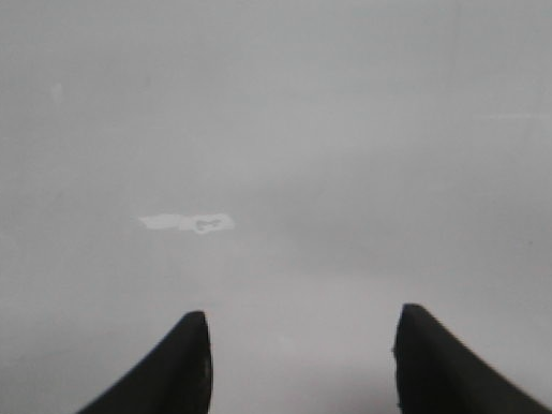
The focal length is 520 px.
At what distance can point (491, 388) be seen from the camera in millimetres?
80

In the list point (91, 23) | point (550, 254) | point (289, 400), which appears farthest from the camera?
point (91, 23)

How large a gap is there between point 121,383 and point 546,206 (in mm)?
187

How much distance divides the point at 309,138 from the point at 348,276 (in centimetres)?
6.7

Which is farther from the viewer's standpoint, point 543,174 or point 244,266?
point 244,266

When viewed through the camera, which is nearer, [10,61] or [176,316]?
[176,316]

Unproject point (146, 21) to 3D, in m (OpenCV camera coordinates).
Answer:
(-0.069, -0.098, 0.284)

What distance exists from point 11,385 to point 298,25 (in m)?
0.276

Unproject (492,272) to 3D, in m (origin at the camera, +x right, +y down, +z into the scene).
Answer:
(0.092, 0.028, 0.219)

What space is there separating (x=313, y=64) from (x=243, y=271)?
0.349 feet

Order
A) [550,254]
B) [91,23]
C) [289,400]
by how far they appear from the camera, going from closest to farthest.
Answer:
[550,254]
[289,400]
[91,23]

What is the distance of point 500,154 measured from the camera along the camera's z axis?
0.217 metres

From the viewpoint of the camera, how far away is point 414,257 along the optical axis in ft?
0.756

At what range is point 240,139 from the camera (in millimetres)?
261

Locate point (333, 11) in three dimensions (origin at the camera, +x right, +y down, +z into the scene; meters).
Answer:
(0.027, -0.090, 0.241)

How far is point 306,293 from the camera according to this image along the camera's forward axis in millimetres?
251

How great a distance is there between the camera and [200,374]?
0.105 metres

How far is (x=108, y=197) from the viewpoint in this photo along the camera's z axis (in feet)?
0.987

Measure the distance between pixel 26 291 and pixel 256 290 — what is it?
0.152m

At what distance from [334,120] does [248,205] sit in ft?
0.198

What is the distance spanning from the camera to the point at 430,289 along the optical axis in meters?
0.229

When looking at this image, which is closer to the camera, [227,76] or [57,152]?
[227,76]

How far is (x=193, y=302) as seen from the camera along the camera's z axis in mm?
278
